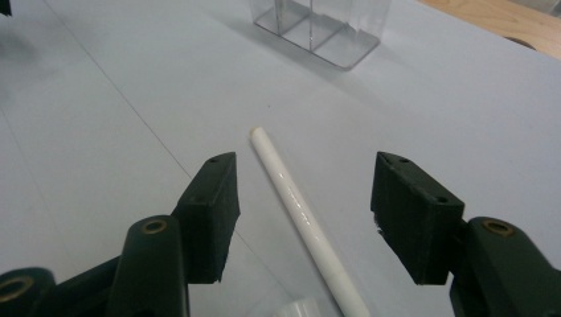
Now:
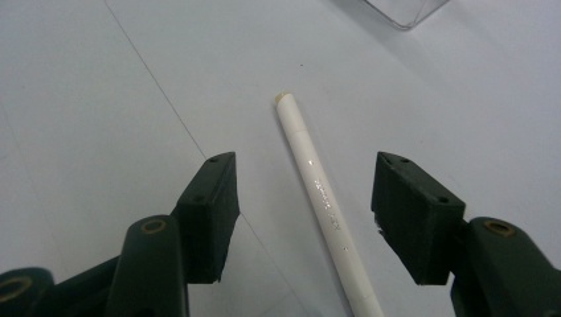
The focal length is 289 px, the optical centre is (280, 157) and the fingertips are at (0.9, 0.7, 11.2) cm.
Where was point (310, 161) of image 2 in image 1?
[281, 174]
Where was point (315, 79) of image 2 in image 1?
[280, 115]
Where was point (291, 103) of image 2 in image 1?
[262, 133]
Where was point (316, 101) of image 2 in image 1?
[283, 130]
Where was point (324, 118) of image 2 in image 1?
[291, 142]
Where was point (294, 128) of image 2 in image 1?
[266, 151]
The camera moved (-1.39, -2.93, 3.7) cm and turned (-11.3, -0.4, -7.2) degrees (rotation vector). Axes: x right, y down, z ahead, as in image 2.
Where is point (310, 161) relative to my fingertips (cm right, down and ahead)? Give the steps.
Same point in image 1: (281, 174)
Lens distortion: small
Without the rotation = (281, 174) rotated by (11.3, 0.4, 7.2) degrees = (284, 117)
Disparity in y = 117 − 161 = -44 px
Pixels from centre = 117 − 157 = -40 px
Depth = (focal length × move down − pixels from centre × move ahead) / disparity = (289 × (-2.93) − (-40) × 3.7) / (-44) = (-846.77 − (-148)) / (-44) = -698.77 / (-44) = 15.9 cm
Right of the camera = (x − centre x) × depth / focal length = (310 − 280) × 15.9 / 289 = 1.7 cm
Down from the camera = (y − centre y) × depth / focal length = (161 − 157) × 15.9 / 289 = 0.2 cm
From the fingertips = (right, down, depth) − fingertips = (1.7, 0.2, 15.9) − (0.9, 0.7, 11.2) = (0.8, -0.5, 4.7) cm
Would closing now pinch that exact spot? no
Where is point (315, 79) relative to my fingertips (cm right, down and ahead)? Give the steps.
Same point in image 1: (280, 115)
Lens distortion: small
Without the rotation = (280, 115) rotated by (11.3, 0.4, 7.2) degrees = (291, 55)
Disparity in x = 291 − 315 = -24 px
Pixels from centre = 291 − 280 = 11 px
Depth = (focal length × move right − pixels from centre × move ahead) / disparity = (289 × (-1.39) − 11 × 3.7) / (-24) = (-401.71 − 40.7) / (-24) = -442.41 / (-24) = 18.4 cm
Right of the camera = (x − centre x) × depth / focal length = (315 − 280) × 18.4 / 289 = 2.2 cm
Down from the camera = (y − centre y) × depth / focal length = (79 − 157) × 18.4 / 289 = -5.0 cm
From the fingertips = (right, down, depth) − fingertips = (2.2, -5.0, 18.4) − (0.9, 0.7, 11.2) = (1.3, -5.7, 7.2) cm
Would closing now pinch that exact spot? no
